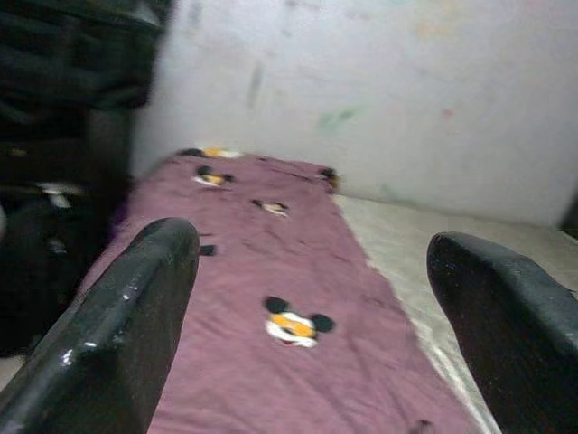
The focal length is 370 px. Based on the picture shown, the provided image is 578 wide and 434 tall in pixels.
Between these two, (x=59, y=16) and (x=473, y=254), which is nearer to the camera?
(x=473, y=254)

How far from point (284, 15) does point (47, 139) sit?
31.82 inches

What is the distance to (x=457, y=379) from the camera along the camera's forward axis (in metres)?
0.68

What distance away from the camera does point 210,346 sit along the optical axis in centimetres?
60.8

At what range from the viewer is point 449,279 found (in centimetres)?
9.3

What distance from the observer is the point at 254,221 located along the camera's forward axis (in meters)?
1.01

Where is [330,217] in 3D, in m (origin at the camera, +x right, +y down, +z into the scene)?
(0.127, 0.002, 1.178)

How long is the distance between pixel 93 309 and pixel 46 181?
3.647ft

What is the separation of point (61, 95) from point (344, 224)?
32.77 inches

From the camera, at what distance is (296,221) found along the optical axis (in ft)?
3.56

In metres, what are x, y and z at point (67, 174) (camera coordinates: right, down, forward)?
(-0.600, -0.112, 0.985)

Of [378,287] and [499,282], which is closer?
[499,282]

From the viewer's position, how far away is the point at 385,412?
554mm

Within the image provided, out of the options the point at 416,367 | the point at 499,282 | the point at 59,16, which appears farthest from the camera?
the point at 59,16

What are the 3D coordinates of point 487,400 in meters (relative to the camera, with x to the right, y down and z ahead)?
(0.040, 0.038, 0.075)

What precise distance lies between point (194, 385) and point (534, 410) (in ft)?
1.80

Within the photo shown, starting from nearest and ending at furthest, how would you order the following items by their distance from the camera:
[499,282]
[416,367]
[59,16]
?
[499,282], [416,367], [59,16]

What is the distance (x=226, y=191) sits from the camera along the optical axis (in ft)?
3.74

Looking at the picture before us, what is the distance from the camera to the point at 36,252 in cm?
89.1

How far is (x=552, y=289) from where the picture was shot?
0.07 metres

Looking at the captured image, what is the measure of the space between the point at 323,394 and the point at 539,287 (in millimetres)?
557

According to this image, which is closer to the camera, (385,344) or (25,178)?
(385,344)

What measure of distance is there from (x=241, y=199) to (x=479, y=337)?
1055mm
